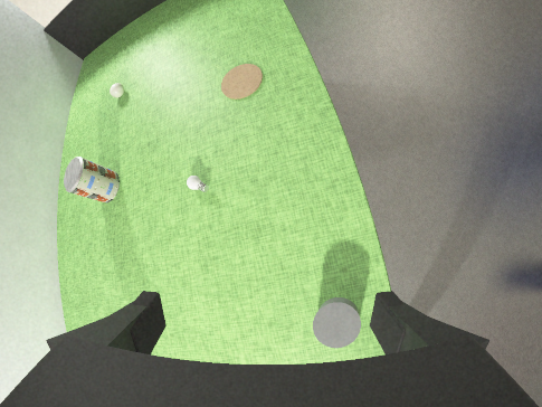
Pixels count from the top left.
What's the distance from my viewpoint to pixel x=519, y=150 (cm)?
88.6 cm
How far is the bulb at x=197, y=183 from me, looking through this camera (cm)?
42.2 cm
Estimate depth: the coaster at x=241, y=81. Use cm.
46.3 cm
